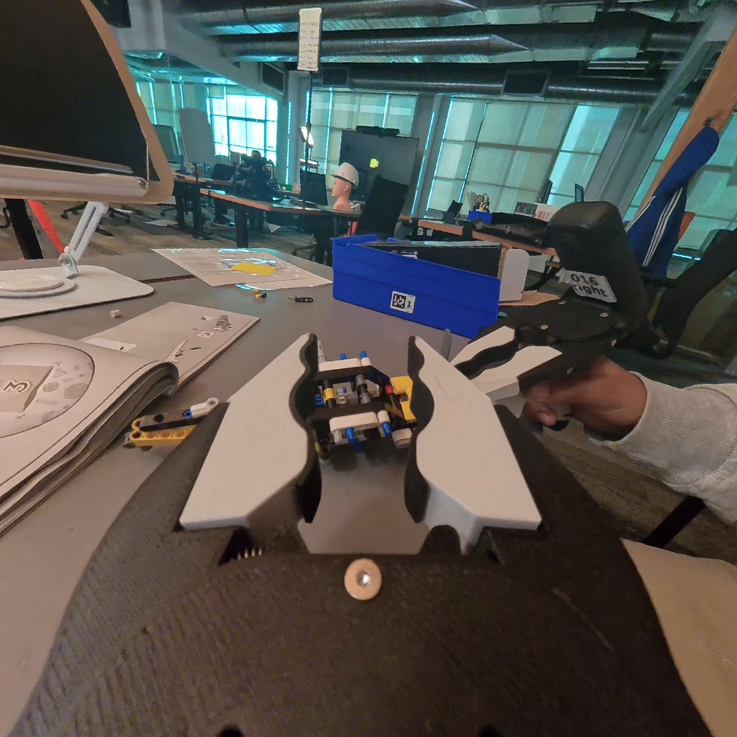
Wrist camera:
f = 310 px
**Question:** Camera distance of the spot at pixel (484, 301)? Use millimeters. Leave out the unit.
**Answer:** 470

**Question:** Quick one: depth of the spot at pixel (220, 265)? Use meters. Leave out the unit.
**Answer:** 0.638

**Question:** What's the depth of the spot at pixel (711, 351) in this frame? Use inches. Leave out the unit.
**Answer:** 135.2

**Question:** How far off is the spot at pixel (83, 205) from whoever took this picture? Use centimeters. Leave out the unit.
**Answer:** 390.8

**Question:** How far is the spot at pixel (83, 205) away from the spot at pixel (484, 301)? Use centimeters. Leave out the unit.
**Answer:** 546.6

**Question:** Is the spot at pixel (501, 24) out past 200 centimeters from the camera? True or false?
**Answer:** true

